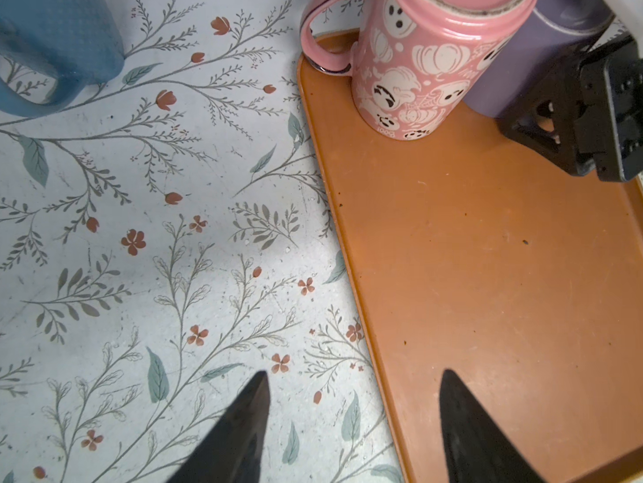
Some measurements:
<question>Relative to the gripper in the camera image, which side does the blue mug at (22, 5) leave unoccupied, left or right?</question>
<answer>Right.</answer>
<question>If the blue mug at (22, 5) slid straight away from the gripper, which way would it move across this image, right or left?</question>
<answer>Left.</answer>
